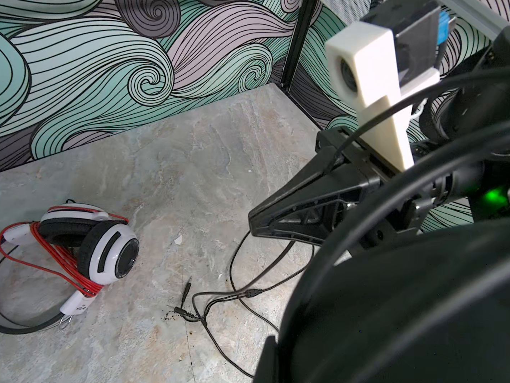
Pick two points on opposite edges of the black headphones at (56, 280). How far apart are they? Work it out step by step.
Real size: about 15.5 cm
Edge pixels: (30, 223), (72, 315)
Size in pixels = sqrt((72 - 30)^2 + (315 - 223)^2) = 101 px
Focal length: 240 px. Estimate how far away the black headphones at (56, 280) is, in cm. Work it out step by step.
Distance = focal length * real size / size in pixels = 240 * 15.5 / 101 = 36.8 cm
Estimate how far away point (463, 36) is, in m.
0.523
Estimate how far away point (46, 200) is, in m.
0.477
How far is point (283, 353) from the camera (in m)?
0.079
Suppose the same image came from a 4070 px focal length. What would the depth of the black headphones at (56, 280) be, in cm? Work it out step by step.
Distance = focal length * real size / size in pixels = 4070 * 15.5 / 101 = 624.6 cm
